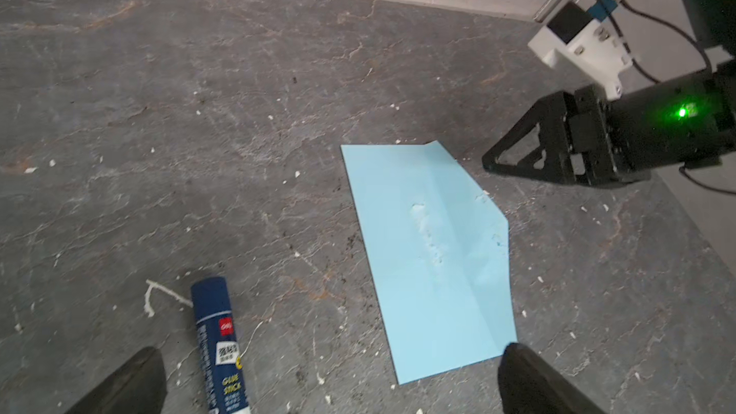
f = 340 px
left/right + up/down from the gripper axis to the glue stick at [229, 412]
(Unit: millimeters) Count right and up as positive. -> -64, -135
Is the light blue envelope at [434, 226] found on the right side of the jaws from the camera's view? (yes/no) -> yes
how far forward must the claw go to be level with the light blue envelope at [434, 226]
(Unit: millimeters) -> 241
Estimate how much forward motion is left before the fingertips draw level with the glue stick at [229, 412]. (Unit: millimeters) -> 69
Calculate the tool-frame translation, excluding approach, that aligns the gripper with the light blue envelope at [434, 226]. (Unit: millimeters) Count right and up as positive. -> 112, -124
